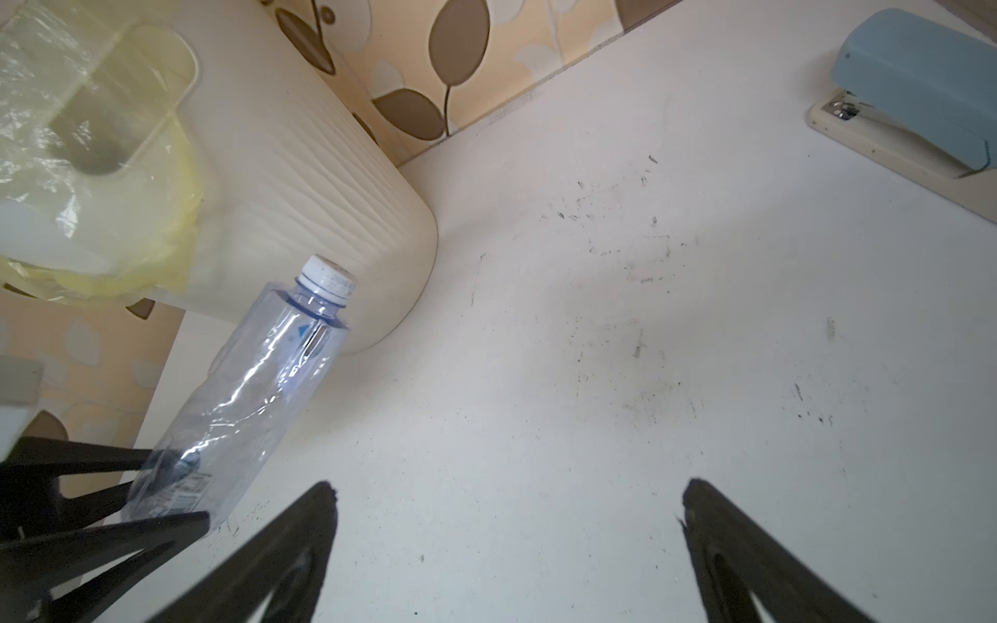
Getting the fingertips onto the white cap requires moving 114 mm left, 7 mm up and 136 mm forward.
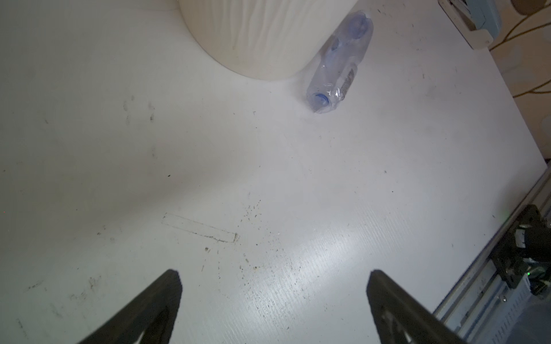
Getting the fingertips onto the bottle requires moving 136 mm right, 135 mm up and 309 mm forward.
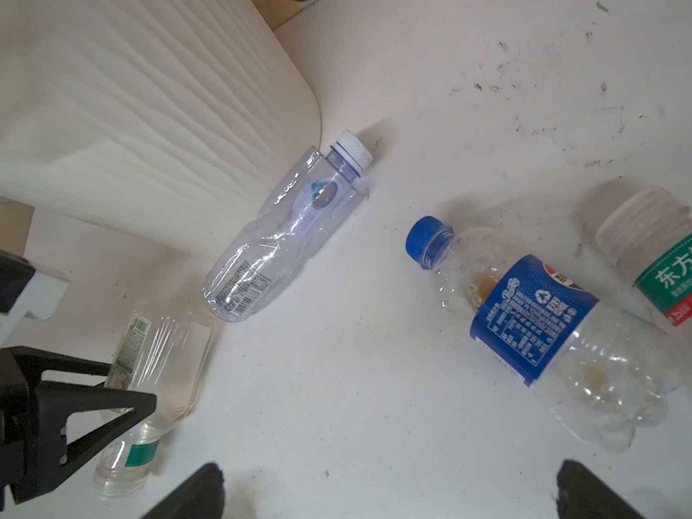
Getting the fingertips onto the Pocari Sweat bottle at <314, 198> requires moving 60 mm left, 32 mm up and 207 mm forward.
